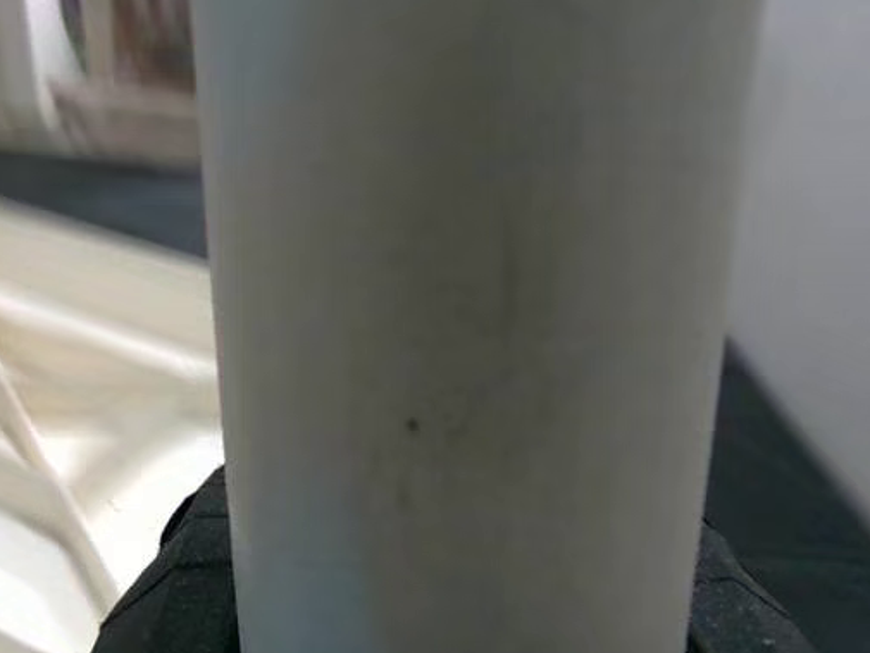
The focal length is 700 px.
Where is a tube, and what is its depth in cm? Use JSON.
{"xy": [467, 336], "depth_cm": 5.1}
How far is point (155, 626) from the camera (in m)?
0.065
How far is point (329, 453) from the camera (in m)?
0.054
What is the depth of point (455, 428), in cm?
5.3
